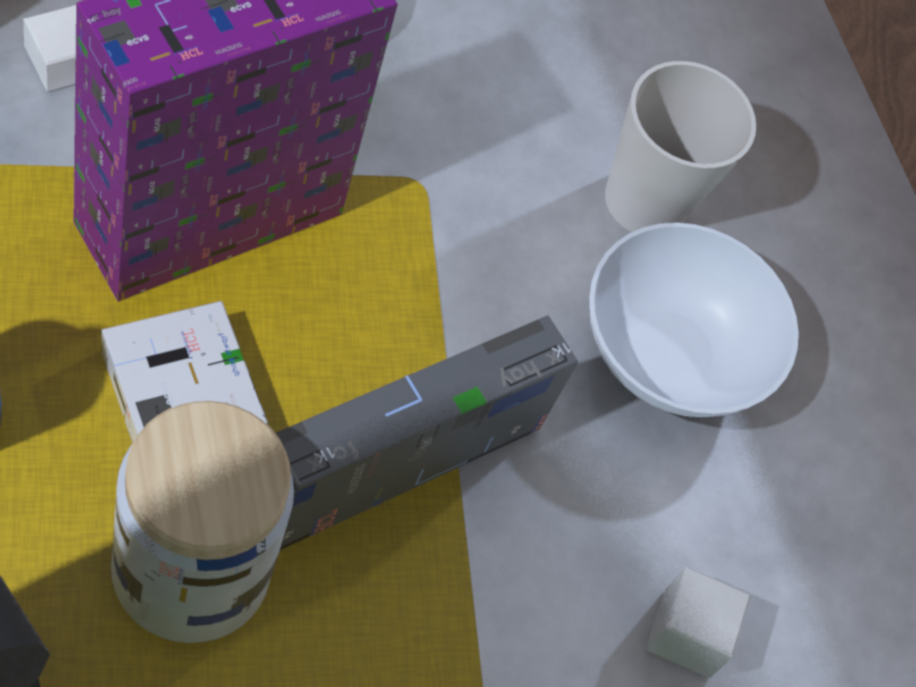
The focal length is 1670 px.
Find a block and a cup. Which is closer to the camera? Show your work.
Block: pixel (699, 623), depth ~ 94.5 cm
Cup: pixel (685, 130), depth ~ 110.8 cm
Depths: 94.5 < 110.8
Closer: block
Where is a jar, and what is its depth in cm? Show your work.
Location: (199, 520)
Edge pixels: (116, 496), (280, 546)
Apparent size = sqrt((280 - 116)**2 + (546 - 496)**2) = 171 px
Actual size ~ 8.5 cm
Depth = focal length * actual size / apparent size = 1670 * 8.5 / 171 = 83.0 cm
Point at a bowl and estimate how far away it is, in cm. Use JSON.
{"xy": [692, 320], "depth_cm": 108.9}
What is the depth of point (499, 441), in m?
1.004
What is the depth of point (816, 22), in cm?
124.5
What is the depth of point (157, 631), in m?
0.908
